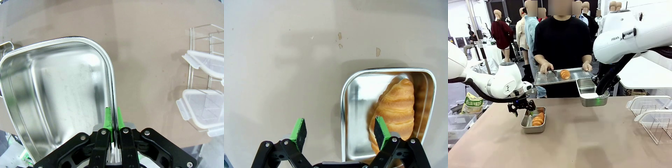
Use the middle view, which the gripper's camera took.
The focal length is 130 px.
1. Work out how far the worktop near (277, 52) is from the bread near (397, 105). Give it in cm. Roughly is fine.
18 centimeters.
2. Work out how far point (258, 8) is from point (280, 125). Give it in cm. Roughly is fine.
20 centimeters.
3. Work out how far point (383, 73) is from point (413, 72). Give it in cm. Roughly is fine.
5 centimeters.
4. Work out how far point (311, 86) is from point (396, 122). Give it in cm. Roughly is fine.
13 centimeters.
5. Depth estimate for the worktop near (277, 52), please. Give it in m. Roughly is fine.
0.17 meters.
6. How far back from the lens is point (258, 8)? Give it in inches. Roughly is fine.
6 inches.
